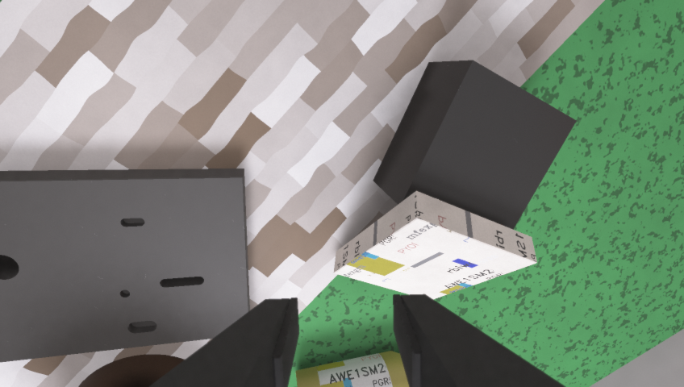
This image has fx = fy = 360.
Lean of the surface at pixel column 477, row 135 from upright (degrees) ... 90
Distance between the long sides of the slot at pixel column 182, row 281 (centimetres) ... 0.6
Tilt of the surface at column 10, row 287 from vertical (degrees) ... 90
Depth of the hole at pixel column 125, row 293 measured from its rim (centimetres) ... 0.4
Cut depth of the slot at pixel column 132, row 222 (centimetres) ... 0.5
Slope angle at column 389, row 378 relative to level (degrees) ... 62
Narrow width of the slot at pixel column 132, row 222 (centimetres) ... 0.5
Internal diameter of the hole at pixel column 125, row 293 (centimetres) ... 0.5
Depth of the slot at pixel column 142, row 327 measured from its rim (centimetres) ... 0.6
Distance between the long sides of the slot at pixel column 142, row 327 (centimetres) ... 0.8
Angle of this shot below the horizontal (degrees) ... 67
